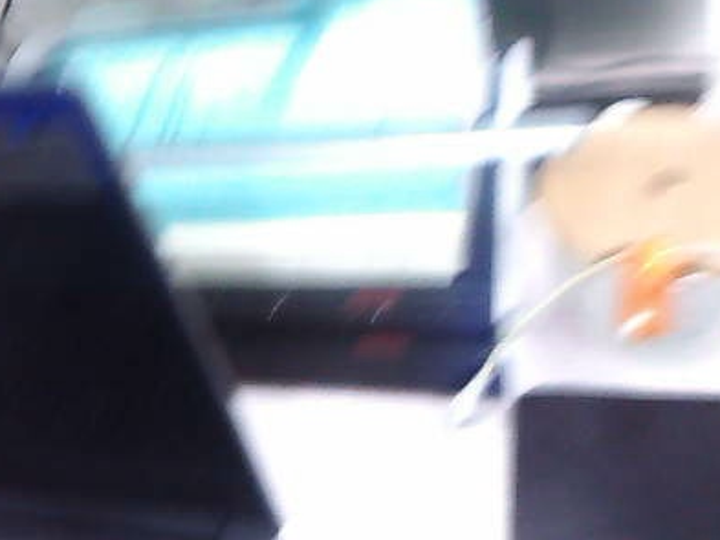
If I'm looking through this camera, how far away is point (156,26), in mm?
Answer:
roughly 492 mm
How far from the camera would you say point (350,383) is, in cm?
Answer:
roughly 40.2 cm
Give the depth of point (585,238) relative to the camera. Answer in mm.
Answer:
roughly 348 mm
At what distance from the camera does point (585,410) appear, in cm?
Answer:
roughly 37.8 cm
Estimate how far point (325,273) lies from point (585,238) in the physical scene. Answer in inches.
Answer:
roughly 4.8 in
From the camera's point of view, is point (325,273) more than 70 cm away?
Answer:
no
